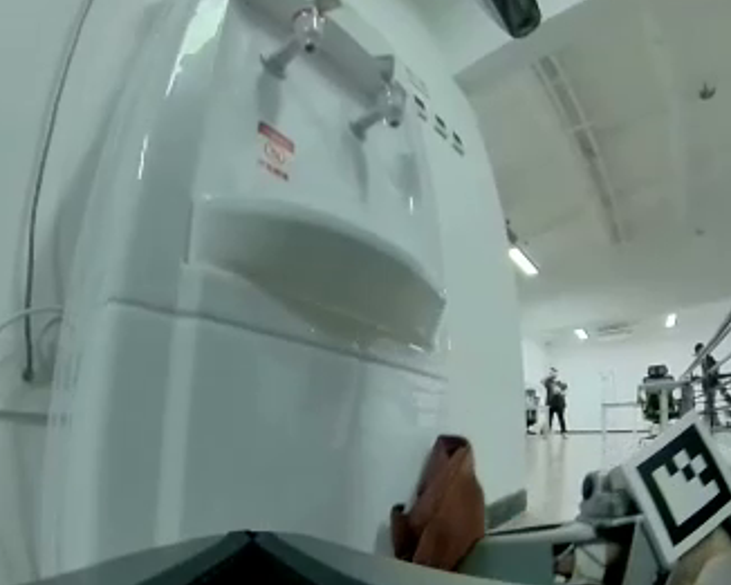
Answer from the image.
(1) What is the distance between the camera and the surface at (339, 406), in mm?
Solution: ~181 millimetres
(2) What is the distance between the camera and the surface at (341, 314), in mm?
Solution: ~192 millimetres
(3) Could you estimate how far the surface at (382, 171) is from the camera, in mm?
Solution: ~355 millimetres
(4) How far does the surface at (209, 77) sit from the surface at (382, 171), in mm?
Solution: ~195 millimetres
